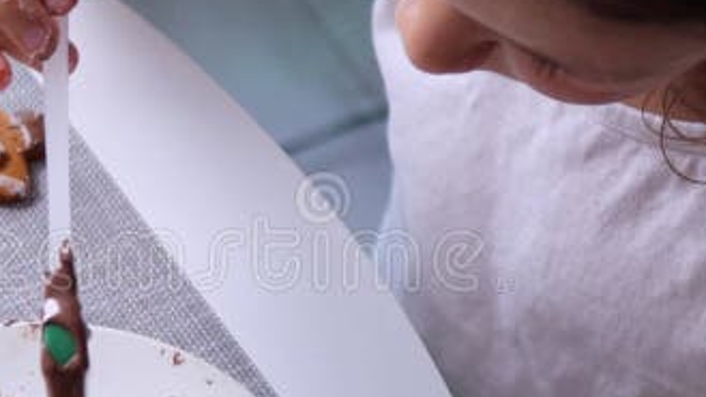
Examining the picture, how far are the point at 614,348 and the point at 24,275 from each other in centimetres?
33

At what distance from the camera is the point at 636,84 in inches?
28.6

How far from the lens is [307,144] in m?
1.94

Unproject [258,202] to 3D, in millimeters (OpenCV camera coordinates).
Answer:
(-55, 2, 984)

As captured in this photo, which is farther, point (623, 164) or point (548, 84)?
point (623, 164)

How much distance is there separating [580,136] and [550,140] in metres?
0.02

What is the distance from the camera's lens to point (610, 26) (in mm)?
667

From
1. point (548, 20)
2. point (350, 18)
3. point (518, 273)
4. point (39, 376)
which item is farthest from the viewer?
point (350, 18)

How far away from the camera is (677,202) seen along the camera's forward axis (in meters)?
0.93

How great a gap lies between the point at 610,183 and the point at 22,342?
33cm

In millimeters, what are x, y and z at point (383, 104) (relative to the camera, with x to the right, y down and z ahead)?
(34, -108, 1971)

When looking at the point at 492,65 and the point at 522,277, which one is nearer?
the point at 492,65

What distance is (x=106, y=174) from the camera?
3.24 feet

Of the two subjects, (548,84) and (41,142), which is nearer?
(548,84)

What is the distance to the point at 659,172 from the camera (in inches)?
36.6

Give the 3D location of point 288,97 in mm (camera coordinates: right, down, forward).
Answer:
(-75, -117, 1984)

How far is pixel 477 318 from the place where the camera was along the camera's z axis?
1.05m

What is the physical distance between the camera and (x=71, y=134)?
101 centimetres

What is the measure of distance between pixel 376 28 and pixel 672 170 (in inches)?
10.9

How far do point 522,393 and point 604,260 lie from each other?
4.8 inches

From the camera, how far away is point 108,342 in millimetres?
859

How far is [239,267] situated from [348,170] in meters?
0.97

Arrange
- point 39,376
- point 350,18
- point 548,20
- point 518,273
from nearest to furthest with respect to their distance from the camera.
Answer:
point 548,20
point 39,376
point 518,273
point 350,18
